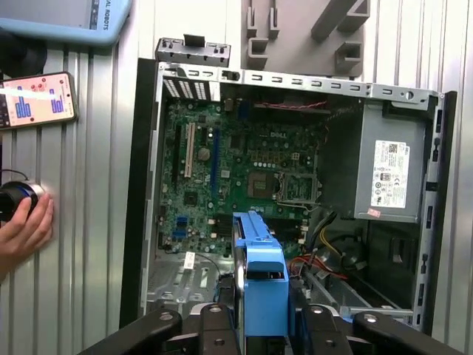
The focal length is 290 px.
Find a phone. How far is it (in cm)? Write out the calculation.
Location: (37, 100)
Endpoints: (33, 75), (39, 123)
Size in pixels = sqrt((39 - 33)^2 + (123 - 75)^2) = 48 px
Physical size ≈ 7.9 cm
Depth = focal length * physical size / size in pixels = 290 * 7.9 / 48 = 47.7 cm
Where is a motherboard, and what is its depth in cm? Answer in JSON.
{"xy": [244, 171], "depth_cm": 48.1}
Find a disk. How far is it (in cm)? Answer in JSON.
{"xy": [264, 274], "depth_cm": 14.0}
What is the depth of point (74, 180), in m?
0.487
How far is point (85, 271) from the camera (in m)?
0.491
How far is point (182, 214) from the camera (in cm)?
47.8
